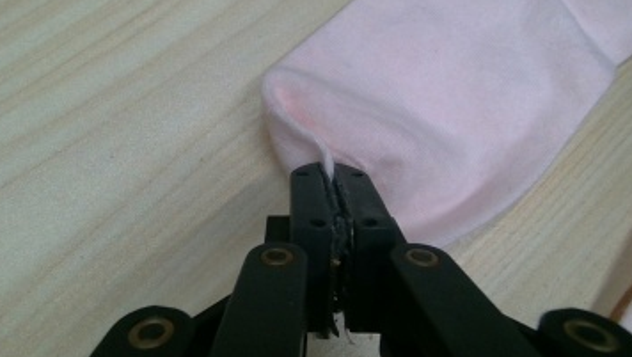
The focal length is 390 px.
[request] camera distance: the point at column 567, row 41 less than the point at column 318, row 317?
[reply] no
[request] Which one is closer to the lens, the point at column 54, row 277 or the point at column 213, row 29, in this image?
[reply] the point at column 54, row 277
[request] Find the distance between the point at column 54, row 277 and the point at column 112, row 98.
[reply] 2.1 in
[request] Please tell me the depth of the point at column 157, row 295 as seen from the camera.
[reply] 4.0 in
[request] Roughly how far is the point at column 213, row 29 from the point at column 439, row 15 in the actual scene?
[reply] 3.0 in
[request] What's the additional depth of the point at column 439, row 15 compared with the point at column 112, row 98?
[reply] 0.9 in
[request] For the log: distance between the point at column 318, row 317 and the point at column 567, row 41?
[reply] 5.4 in
